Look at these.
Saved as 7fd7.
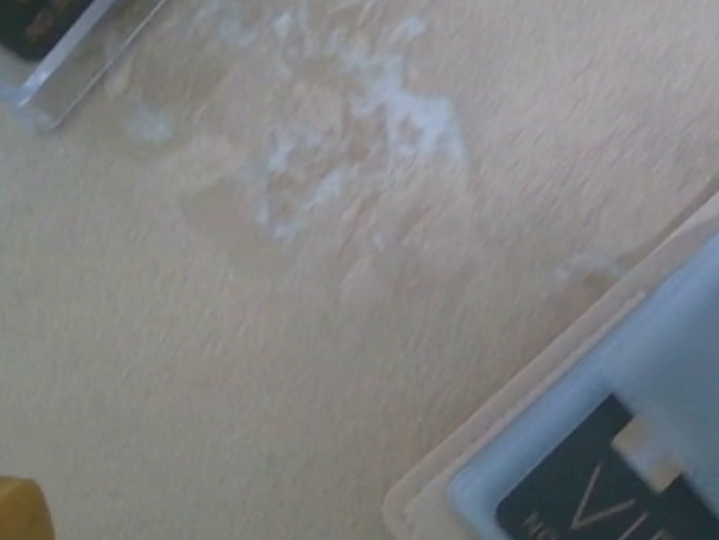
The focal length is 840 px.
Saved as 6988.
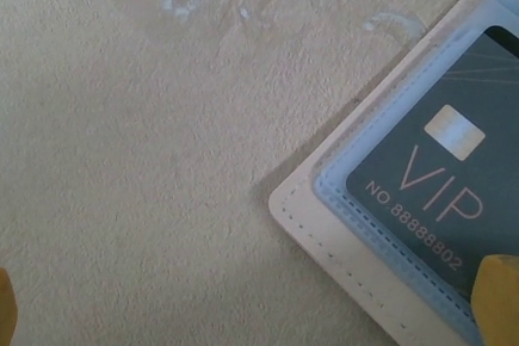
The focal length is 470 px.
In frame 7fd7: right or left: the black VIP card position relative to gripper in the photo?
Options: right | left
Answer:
right
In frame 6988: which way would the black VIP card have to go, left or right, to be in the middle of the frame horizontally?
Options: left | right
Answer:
left
